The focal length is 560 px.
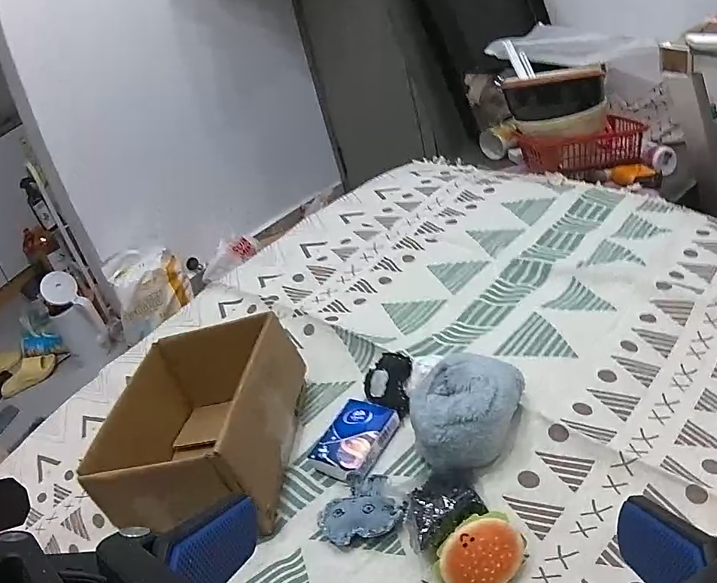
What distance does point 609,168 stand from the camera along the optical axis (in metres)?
0.79

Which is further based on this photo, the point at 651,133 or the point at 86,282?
the point at 86,282

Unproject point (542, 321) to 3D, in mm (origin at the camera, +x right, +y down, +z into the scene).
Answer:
(178, 27, 528)

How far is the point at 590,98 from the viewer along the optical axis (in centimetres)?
74.1

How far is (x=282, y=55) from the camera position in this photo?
175.5 cm

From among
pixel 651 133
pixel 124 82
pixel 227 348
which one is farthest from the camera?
pixel 124 82

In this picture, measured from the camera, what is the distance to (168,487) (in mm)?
392

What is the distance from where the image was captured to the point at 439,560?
334 millimetres

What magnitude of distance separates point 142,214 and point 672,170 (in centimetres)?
139.8

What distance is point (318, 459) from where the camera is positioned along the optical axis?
45.2cm

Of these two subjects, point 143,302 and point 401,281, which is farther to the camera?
point 143,302

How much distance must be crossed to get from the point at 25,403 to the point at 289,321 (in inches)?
54.46

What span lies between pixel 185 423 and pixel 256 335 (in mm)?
138

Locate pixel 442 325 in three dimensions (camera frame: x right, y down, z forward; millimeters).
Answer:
(89, 35, 589)

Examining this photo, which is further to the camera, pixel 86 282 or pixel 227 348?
pixel 86 282

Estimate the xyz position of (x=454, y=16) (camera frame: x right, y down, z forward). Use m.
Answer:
(0.147, -0.475, 0.871)

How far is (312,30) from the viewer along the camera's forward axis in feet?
5.70

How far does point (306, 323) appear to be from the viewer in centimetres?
65.0

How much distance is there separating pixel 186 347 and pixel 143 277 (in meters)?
0.97

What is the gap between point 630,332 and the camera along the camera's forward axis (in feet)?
1.60

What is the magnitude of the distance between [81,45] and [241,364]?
1.26m

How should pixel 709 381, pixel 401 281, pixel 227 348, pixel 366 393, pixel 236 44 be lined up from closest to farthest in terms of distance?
pixel 709 381 → pixel 366 393 → pixel 227 348 → pixel 401 281 → pixel 236 44

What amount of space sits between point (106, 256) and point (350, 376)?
124.1cm
